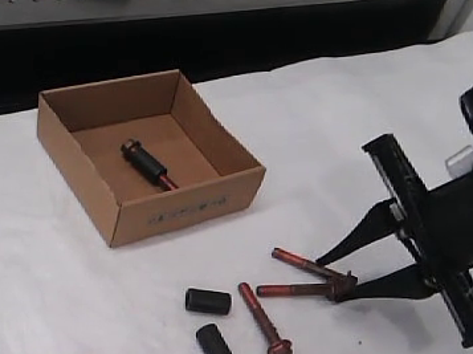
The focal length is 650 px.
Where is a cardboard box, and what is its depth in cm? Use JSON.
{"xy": [158, 110], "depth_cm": 63.8}
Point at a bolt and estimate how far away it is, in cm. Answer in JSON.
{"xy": [278, 352], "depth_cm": 48.1}
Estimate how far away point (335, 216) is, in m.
0.605
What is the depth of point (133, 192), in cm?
56.9
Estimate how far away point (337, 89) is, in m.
0.742
